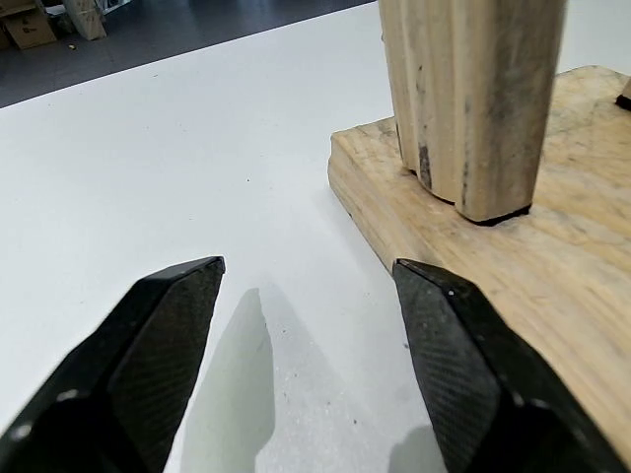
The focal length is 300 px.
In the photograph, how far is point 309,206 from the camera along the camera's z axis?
156 millimetres

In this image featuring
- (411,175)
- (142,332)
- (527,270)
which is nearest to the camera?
(142,332)

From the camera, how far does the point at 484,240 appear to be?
0.311 feet

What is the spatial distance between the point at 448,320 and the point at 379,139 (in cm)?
10.1

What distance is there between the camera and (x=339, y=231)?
0.469ft

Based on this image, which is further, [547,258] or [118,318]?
[547,258]

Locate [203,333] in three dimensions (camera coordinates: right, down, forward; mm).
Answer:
(-32, 24, 87)

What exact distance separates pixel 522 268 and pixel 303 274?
7.8cm

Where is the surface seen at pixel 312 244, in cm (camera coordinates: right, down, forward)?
(-0.1, -0.3, 13.9)

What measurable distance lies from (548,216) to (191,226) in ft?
0.50

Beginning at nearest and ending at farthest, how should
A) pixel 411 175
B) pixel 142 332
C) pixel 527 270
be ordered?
1. pixel 142 332
2. pixel 527 270
3. pixel 411 175

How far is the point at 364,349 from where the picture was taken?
0.11m

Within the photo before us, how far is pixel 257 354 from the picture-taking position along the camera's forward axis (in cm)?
10.9

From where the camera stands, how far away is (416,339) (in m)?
0.08

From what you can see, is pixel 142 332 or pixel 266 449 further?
pixel 266 449

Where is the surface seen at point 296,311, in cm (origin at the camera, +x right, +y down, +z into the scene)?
(-0.7, 2.4, 11.8)

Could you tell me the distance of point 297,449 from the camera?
3.56 inches

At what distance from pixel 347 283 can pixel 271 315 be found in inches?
1.32

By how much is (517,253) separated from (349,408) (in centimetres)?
6.9

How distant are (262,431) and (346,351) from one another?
3.7 centimetres

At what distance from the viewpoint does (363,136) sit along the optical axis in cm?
14.2

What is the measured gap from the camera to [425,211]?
0.11 m

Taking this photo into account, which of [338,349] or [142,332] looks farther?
[338,349]
